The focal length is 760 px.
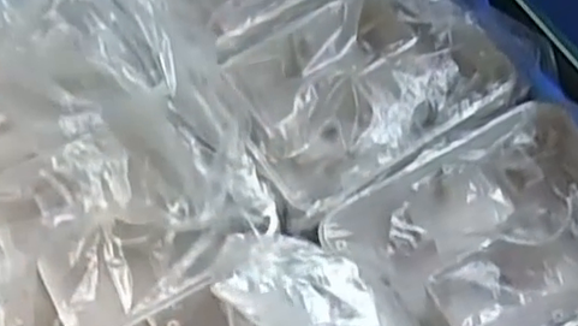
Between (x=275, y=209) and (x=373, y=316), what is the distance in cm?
6.9

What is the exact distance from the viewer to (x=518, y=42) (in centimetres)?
36.3

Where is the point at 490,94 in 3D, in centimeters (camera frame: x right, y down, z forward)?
(9.3, -3.2, 34.8)

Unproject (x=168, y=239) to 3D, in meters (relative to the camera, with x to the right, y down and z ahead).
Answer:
(-0.053, 0.034, 0.340)

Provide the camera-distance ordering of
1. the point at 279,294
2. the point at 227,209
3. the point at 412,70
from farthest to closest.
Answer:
the point at 412,70 > the point at 227,209 > the point at 279,294

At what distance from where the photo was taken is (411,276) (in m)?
0.346

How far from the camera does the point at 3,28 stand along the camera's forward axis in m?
0.325

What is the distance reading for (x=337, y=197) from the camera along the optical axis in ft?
1.068

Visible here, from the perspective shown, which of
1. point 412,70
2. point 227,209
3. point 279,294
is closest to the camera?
point 279,294

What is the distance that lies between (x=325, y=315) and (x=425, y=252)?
0.245 feet

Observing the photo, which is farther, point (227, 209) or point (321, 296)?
point (227, 209)

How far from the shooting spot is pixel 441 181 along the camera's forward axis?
1.132 ft

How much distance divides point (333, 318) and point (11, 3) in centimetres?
18.3

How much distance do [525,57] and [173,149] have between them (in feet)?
0.561

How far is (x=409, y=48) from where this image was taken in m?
0.370

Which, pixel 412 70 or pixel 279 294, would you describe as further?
pixel 412 70

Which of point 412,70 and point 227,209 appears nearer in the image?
point 227,209

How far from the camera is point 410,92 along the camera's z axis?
0.368 meters

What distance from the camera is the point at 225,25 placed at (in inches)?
15.35

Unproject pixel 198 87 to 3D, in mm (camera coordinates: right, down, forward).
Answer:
(-43, -36, 374)

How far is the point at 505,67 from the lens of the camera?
35.8cm

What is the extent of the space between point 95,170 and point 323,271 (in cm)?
12.3
